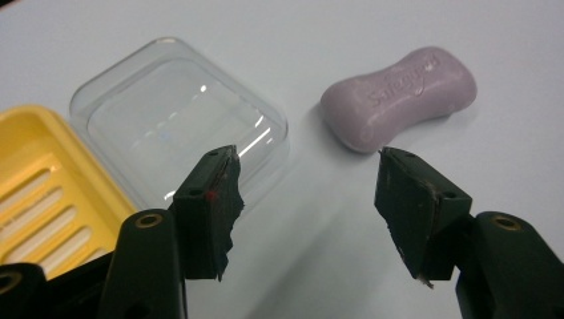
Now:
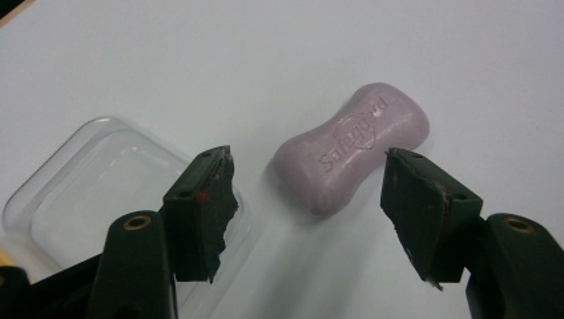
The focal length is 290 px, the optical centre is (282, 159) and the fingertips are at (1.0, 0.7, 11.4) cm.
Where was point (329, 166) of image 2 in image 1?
[376, 102]
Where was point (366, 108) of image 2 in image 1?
[419, 62]
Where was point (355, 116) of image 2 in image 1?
[408, 67]
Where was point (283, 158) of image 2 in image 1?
[334, 92]
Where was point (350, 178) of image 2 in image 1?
[396, 117]
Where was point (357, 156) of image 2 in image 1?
[405, 100]
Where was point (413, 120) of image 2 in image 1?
[462, 79]
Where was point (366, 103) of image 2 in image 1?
[419, 58]
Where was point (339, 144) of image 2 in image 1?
[389, 86]
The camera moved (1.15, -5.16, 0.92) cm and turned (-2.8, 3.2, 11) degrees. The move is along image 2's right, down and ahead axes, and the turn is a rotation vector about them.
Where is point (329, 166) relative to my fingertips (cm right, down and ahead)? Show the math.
In image 1: (376, 102)
Lens distortion: small
Corrected for the turn = (376, 102) rotated by (2.8, -3.2, -11) degrees = (346, 73)
Parallax in y = 73 − 166 = -93 px
Pixels from centre = 73 − 159 = -86 px
Depth = (focal length × move down − pixels from centre × move ahead) / parallax = (290 × (-5.16) − (-86) × 0.92) / (-93) = (-1496.4 − (-79.12)) / (-93) = -1417.28 / (-93) = 15.2 cm
Right of the camera = (x − centre x) × depth / focal length = (329 − 282) × 15.2 / 290 = 2.5 cm
Down from the camera = (y − centre y) × depth / focal length = (166 − 159) × 15.2 / 290 = 0.4 cm
Offset = (right, down, depth) − fingertips = (2.5, 0.4, 15.2) − (1.0, 0.7, 11.4) = (1.5, -0.3, 3.8) cm
Would the fingertips close on that exact spot? no
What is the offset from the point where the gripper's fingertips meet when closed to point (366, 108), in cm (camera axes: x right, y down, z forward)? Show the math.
In image 1: (419, 62)
Lens distortion: small
Corrected for the turn = (419, 62) rotated by (2.8, -3.2, -11) degrees = (380, 26)
Parallax in y = 26 − 108 = -82 px
Pixels from centre = 26 − 159 = -133 px
Depth = (focal length × move down − pixels from centre × move ahead) / parallax = (290 × (-5.16) − (-133) × 0.92) / (-82) = (-1496.4 − (-122.36)) / (-82) = -1374.04 / (-82) = 16.8 cm
Right of the camera = (x − centre x) × depth / focal length = (366 − 282) × 16.8 / 290 = 4.9 cm
Down from the camera = (y − centre y) × depth / focal length = (108 − 159) × 16.8 / 290 = -3.0 cm
Offset = (right, down, depth) − fingertips = (4.9, -3.0, 16.8) − (1.0, 0.7, 11.4) = (3.9, -3.7, 5.4) cm
Would the fingertips close on that exact spot? no
